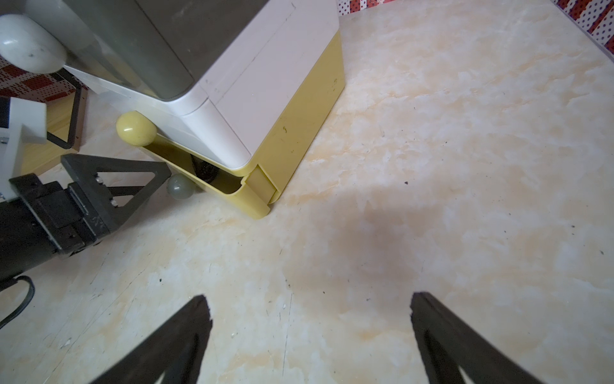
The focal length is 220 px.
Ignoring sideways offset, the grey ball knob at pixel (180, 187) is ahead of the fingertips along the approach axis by 16.2 centimetres.
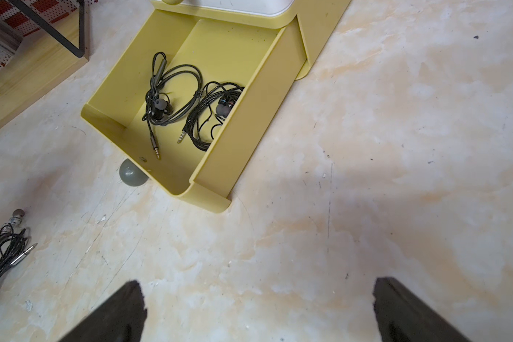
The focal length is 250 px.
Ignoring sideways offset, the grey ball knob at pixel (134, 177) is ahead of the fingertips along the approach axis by 15.0 centimetres.
